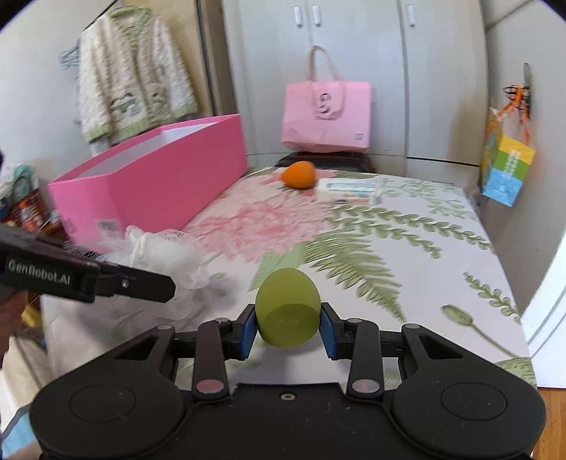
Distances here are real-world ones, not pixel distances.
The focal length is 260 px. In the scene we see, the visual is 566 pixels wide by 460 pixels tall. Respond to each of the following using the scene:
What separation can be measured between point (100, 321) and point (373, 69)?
1062mm

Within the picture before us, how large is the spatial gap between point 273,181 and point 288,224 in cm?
14.2

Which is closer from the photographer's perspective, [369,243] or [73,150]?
[369,243]

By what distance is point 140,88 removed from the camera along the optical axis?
840mm

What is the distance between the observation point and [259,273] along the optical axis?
0.24 m

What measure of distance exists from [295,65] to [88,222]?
0.94 meters

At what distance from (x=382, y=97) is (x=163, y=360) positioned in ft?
3.46

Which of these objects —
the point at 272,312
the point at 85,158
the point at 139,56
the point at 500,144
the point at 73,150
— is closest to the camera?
the point at 272,312

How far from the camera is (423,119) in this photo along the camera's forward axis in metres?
0.83

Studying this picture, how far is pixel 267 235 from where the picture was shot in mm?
289

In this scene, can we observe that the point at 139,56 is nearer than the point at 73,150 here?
Yes

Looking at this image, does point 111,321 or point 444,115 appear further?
point 444,115

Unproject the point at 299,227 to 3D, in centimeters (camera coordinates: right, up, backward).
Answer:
(1.4, 2.7, -29.6)

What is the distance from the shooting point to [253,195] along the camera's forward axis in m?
0.38

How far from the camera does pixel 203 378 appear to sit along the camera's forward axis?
6.0 cm

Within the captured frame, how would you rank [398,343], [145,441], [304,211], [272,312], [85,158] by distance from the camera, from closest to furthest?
[145,441] < [398,343] < [272,312] < [304,211] < [85,158]

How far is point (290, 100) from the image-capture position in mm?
865

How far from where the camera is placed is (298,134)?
87.9 cm

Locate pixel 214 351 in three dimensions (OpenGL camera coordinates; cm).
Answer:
(-2.3, -3.1, -7.6)

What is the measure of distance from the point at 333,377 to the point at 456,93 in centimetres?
107.7

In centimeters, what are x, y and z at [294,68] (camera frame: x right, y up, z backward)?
(3.2, 71.4, -85.2)

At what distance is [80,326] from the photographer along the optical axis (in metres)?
0.19

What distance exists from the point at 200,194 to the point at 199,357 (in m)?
0.31
